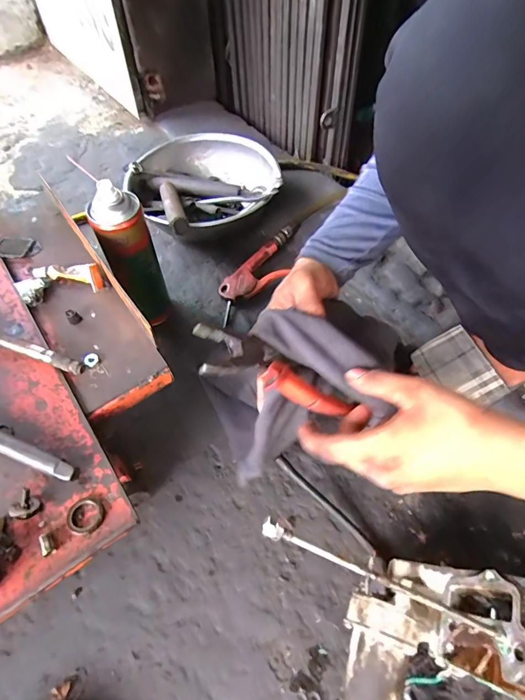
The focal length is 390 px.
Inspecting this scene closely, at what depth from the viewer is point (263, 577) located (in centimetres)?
42.8

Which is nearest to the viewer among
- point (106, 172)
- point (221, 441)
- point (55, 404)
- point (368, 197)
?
point (55, 404)

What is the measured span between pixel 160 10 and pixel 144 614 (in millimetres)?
1087

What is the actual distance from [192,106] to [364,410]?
38.15 inches

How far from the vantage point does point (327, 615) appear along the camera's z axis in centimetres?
40.9

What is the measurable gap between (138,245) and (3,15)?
1.248m

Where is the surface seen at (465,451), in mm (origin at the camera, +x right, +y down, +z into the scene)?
(136, 67, 262)

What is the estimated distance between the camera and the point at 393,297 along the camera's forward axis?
1.983 ft

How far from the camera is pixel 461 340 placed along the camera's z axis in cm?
49.4

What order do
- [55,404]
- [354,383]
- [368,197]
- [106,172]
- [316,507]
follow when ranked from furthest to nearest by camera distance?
[106,172] → [316,507] → [368,197] → [55,404] → [354,383]

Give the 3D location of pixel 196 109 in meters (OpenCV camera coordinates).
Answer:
(-0.168, -0.607, 0.990)

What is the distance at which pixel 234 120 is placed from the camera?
95.2 centimetres

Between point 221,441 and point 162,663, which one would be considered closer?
point 162,663

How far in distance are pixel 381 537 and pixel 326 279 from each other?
0.302 m

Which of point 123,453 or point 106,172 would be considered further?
point 106,172

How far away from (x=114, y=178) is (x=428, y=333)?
72.7 cm

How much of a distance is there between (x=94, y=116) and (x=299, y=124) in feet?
1.760

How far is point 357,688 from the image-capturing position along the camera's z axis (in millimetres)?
331

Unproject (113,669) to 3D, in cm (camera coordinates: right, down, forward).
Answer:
(-14.8, 31.9, 39.1)

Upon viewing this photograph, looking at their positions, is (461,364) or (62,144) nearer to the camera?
(461,364)

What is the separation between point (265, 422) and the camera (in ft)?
1.179

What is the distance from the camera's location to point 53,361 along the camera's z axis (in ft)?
1.242

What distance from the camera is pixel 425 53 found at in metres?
0.190
